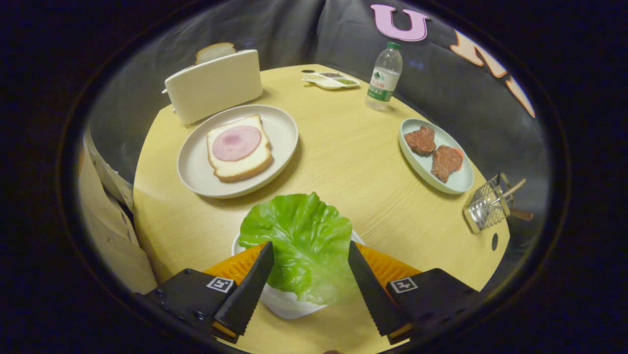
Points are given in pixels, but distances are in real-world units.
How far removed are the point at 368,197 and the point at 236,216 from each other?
7.16 inches

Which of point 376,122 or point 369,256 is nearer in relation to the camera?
point 369,256

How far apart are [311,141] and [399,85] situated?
488 mm

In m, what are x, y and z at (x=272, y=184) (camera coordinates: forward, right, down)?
(0.217, -0.063, 0.001)

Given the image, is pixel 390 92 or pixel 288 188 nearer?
pixel 288 188

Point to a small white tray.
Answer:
(286, 304)

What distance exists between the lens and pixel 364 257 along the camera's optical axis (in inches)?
4.37

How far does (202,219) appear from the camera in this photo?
177mm

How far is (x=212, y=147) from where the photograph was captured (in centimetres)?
21.3

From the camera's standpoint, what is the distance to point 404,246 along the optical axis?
18.2 cm

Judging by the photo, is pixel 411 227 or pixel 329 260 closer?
pixel 329 260

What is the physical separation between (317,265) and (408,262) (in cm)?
13.3

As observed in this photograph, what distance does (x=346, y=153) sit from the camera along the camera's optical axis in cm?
25.8

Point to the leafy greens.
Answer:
(300, 241)

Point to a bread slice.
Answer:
(215, 50)

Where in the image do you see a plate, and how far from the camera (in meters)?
(196, 166), 0.206 meters

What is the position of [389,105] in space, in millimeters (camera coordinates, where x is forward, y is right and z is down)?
(379, 206, -254)

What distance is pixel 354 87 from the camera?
1.392 ft

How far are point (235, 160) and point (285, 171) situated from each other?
0.251 feet

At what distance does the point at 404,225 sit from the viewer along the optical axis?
0.20 m

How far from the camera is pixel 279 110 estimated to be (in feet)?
0.82
